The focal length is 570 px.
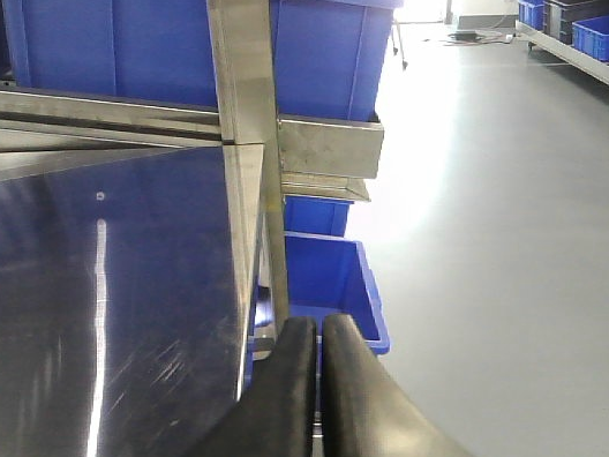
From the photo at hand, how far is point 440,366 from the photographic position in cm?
143.8

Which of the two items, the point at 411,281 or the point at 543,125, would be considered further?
the point at 543,125

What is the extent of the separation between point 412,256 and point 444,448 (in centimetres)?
185.0

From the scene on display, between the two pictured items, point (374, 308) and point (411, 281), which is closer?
point (374, 308)

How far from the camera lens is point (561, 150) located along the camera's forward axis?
8.697 feet

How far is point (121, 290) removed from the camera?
400mm

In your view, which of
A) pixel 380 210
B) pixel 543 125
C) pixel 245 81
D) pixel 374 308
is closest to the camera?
pixel 245 81

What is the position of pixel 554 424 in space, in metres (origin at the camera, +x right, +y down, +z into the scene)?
(0.550, 0.431, 1.272)

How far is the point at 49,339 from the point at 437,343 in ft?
4.212

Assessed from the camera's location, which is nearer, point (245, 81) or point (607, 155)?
point (245, 81)

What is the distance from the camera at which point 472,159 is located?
2588 millimetres

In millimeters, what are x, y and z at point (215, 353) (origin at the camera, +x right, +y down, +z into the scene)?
(-52, 73, 339)

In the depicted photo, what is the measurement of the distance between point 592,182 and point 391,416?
2563mm

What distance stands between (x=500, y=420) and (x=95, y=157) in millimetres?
1062

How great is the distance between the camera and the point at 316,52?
2.286ft

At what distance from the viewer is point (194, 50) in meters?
0.686

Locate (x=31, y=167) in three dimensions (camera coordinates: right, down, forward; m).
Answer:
(-0.288, -0.064, 0.612)

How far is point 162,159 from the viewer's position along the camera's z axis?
608mm

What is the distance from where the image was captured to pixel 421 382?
1392mm

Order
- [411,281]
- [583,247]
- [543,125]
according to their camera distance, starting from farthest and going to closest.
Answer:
[543,125]
[583,247]
[411,281]

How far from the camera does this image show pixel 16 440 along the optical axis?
288mm

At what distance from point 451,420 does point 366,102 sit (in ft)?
2.779

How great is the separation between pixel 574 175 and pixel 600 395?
1.311m
